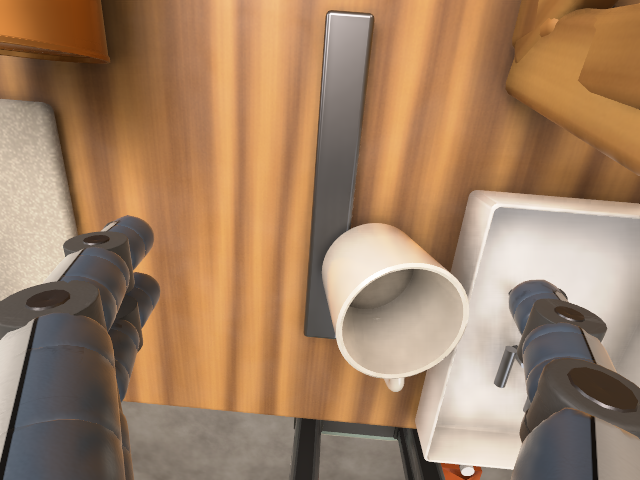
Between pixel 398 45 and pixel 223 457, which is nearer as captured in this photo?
pixel 398 45

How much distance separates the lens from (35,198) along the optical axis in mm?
284

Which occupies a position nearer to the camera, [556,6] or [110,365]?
[110,365]

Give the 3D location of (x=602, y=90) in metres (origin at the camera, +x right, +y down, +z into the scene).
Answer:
(0.129, -0.068, 0.154)

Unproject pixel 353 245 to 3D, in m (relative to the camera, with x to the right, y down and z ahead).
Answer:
(0.025, 0.004, 0.251)

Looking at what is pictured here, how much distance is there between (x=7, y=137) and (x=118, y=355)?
28.3 cm

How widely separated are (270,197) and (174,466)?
1933 mm

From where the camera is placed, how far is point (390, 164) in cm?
27.3

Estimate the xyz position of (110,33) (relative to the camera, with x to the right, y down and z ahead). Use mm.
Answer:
(-154, -151, 248)

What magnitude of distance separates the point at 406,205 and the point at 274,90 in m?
0.139

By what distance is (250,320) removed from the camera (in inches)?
13.09

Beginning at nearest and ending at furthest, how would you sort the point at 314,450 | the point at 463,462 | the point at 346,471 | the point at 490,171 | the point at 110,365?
the point at 110,365, the point at 490,171, the point at 463,462, the point at 314,450, the point at 346,471

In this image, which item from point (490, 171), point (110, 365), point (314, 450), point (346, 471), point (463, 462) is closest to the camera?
point (110, 365)

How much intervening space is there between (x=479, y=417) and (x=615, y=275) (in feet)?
0.629

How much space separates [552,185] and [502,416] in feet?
0.805

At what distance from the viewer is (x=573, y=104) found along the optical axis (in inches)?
6.86

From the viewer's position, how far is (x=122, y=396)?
89mm

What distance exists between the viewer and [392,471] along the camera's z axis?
1621 millimetres

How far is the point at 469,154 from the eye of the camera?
0.877 feet

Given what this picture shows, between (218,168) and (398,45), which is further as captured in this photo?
(218,168)

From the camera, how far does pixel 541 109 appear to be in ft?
0.664

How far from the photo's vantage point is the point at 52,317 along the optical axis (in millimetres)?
63

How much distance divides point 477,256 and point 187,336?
0.922 ft
